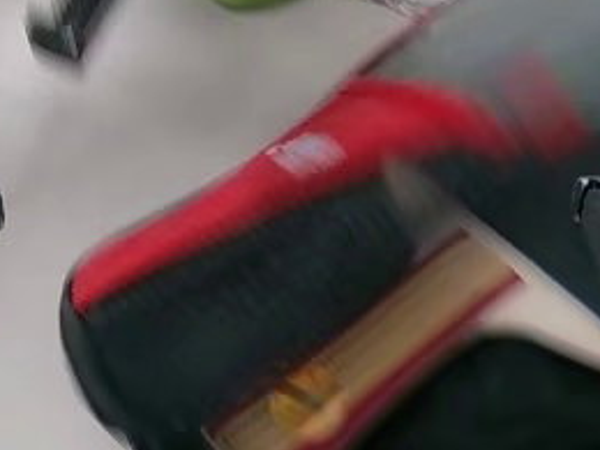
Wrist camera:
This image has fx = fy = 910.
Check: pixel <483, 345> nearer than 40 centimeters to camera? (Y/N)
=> Y.
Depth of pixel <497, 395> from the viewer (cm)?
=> Roughly 25.1 centimeters.
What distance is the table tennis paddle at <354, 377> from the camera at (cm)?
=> Roughly 24.3 centimeters.
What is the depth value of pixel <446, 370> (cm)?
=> Roughly 25.2 centimeters.
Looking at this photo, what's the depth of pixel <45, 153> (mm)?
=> Roughly 308 millimeters.
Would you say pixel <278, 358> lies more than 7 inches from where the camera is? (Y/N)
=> Y.
